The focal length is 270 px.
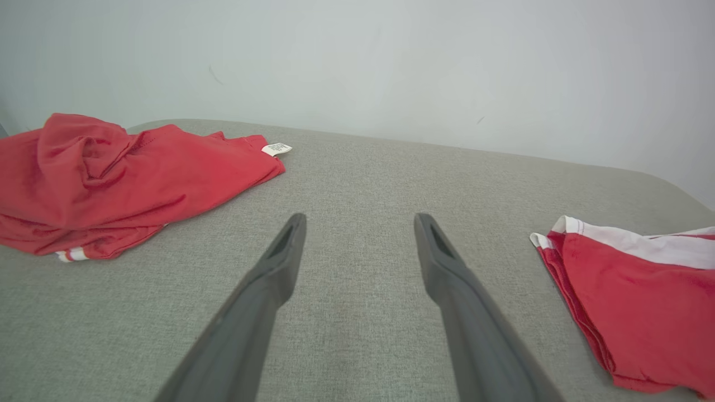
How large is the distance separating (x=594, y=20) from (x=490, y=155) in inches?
13.28

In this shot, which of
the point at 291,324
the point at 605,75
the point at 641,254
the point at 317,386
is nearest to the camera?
the point at 317,386

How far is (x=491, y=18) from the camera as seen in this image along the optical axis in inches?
18.82

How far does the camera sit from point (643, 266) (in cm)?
25.8

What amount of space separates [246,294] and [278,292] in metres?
0.01

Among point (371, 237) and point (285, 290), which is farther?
point (371, 237)

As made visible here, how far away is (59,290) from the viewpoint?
192mm

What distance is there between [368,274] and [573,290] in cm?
18.5

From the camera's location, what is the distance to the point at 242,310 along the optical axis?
2.63 inches

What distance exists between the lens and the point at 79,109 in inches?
21.92

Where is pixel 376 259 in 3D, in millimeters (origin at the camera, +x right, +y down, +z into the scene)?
(18, 58, 240)

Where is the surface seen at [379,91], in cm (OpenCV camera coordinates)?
(4.8, -20.7, 55.3)

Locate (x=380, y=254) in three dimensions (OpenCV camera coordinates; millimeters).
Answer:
(22, 54, 244)

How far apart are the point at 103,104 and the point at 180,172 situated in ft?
1.68

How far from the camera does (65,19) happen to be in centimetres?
45.8

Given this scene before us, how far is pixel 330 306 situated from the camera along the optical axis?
8.08 inches

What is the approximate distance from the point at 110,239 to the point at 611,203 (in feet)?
1.93

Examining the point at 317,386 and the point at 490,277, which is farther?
the point at 490,277

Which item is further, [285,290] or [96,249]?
[96,249]

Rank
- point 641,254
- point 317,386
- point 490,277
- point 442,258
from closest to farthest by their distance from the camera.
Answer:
1. point 442,258
2. point 317,386
3. point 490,277
4. point 641,254

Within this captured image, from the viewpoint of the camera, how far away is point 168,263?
0.22 m

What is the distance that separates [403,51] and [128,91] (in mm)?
553

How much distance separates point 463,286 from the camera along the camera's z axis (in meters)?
0.07
